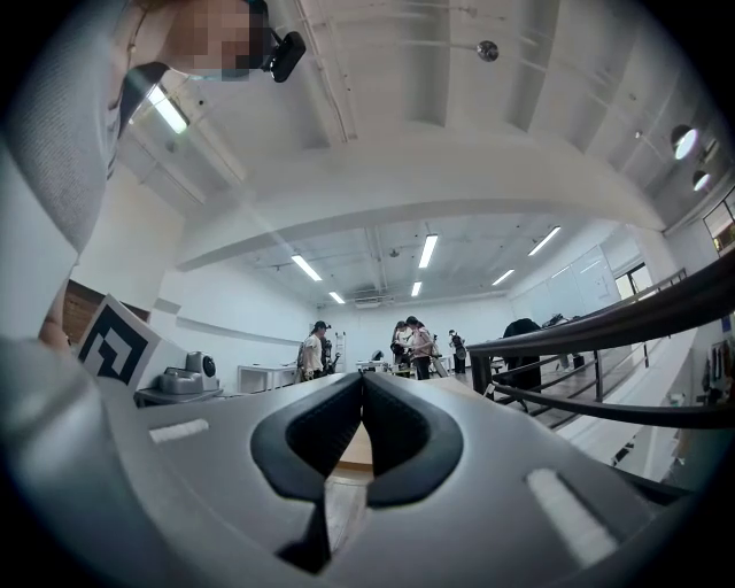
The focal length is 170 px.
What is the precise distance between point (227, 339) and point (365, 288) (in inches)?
159.59

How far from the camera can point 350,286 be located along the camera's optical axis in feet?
17.88

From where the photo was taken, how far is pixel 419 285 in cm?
451.6

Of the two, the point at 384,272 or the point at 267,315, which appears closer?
the point at 267,315

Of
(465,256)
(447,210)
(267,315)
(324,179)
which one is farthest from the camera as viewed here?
(465,256)

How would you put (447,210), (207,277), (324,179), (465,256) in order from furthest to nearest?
(465,256), (207,277), (324,179), (447,210)

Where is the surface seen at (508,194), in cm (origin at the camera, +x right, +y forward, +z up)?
(121.6, 112.3, 82.3)

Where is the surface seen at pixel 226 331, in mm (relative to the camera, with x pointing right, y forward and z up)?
(-2693, 2765, -790)

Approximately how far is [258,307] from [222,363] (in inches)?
59.58

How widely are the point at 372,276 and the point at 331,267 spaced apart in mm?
1213

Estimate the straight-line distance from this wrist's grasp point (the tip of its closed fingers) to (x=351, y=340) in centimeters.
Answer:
550.4

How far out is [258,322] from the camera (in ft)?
11.84

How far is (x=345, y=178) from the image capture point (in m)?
1.41

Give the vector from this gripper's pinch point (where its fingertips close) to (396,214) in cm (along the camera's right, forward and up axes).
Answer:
(25.1, 120.6, 66.7)

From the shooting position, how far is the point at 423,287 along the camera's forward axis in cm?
535.5

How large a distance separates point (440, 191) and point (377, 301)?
4.42 m

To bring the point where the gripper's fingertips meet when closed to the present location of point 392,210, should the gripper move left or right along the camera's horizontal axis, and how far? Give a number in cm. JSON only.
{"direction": "right", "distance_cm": 20.8}

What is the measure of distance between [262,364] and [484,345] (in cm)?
433.5

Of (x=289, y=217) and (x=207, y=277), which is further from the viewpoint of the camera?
(x=207, y=277)

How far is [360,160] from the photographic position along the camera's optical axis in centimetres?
146.2

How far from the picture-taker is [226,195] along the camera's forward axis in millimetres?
1719

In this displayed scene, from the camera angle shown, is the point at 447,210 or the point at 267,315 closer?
the point at 447,210

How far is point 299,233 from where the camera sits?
142.9 cm

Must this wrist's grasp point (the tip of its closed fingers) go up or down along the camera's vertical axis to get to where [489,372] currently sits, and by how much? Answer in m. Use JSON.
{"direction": "down", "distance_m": 0.384}

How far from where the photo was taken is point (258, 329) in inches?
141.12

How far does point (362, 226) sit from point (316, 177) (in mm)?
722

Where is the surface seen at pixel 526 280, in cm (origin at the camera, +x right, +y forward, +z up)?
(469.9, 400.5, 28.5)
